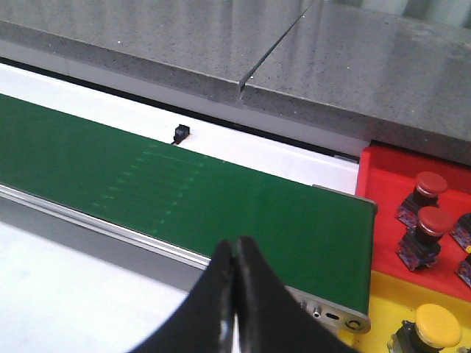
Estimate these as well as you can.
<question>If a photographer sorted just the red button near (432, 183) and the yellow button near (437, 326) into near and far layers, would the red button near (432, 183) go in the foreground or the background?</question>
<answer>the background</answer>
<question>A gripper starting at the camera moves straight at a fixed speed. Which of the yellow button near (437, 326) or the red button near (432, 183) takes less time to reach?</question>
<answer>the yellow button</answer>
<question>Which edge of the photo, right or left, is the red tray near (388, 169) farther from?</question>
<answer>left</answer>
